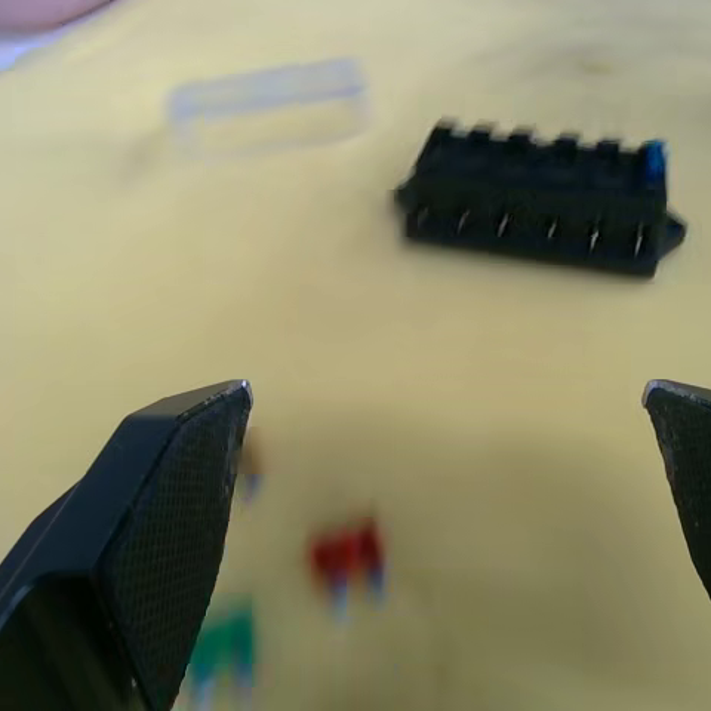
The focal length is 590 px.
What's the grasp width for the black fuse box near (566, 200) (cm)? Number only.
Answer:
4.2
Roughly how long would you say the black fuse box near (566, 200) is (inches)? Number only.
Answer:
3.6
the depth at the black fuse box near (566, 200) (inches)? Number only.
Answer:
7.7
